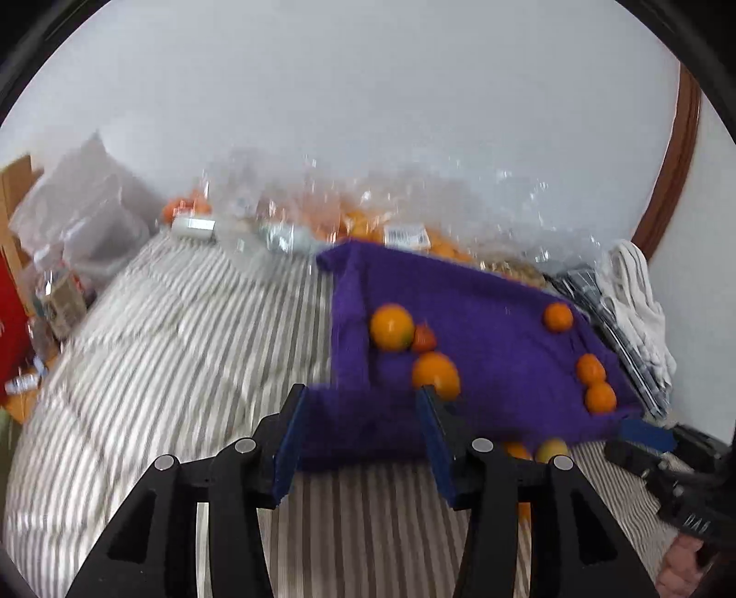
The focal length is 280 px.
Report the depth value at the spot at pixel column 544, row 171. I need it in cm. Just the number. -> 37.2
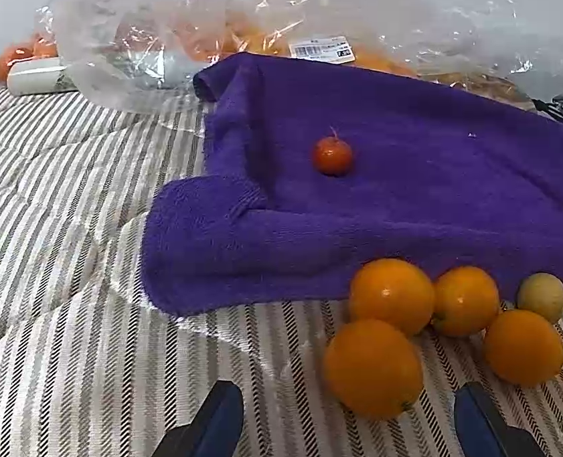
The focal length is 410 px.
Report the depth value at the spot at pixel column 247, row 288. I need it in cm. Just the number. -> 16.1
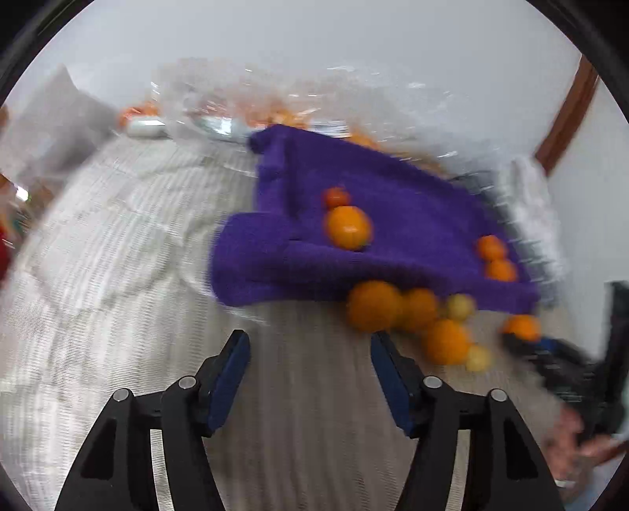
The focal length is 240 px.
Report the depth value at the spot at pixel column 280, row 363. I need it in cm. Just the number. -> 12.3
